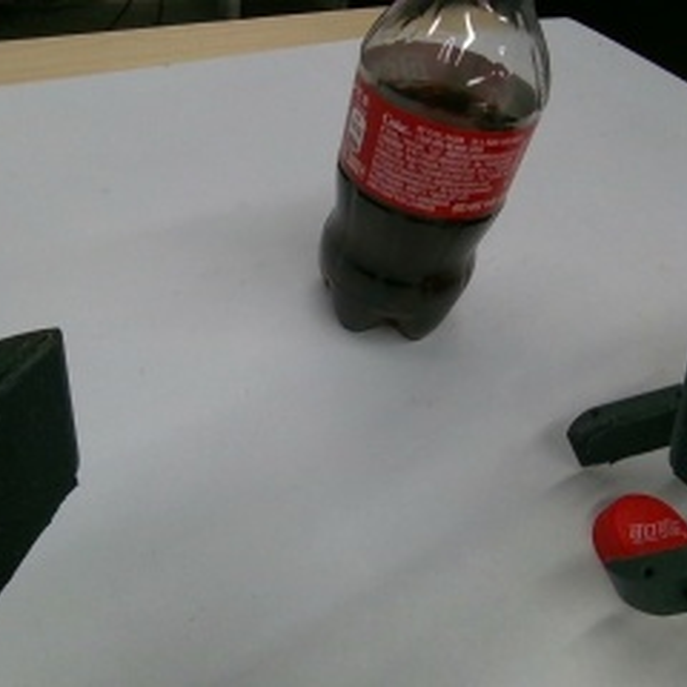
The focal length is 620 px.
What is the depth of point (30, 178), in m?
0.285
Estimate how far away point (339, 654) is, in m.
0.171
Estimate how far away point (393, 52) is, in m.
0.185
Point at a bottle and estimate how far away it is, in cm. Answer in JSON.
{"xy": [447, 101], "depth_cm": 18.3}
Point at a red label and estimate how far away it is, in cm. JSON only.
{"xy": [436, 167], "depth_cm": 19.4}
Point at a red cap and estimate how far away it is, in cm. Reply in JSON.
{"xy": [642, 528], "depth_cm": 19.7}
